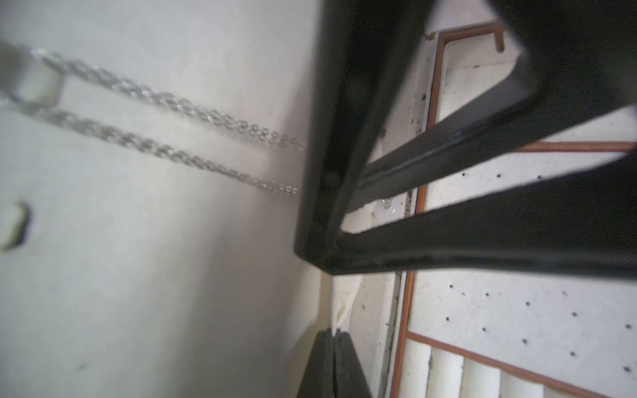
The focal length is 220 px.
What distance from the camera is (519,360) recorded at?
0.290ft

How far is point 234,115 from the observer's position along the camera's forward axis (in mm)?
70

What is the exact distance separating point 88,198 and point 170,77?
0.032 meters

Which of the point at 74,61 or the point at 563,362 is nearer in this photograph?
the point at 74,61

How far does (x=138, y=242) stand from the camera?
56mm

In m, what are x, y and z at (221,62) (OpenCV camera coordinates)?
(-0.028, -0.038, 0.062)

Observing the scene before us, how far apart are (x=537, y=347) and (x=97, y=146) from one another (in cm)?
15.3

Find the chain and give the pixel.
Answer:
(173,155)

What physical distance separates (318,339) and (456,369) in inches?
2.46

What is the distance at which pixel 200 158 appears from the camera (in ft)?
0.216

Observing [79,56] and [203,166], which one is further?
[203,166]

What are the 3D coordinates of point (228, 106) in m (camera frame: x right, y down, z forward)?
(-0.029, -0.029, 0.068)

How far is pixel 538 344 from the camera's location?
8.7 centimetres

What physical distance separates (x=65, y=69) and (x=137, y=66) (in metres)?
0.012

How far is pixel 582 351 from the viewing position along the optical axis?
8.2 cm

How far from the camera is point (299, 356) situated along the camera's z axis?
4.20 inches

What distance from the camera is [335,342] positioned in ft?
0.273
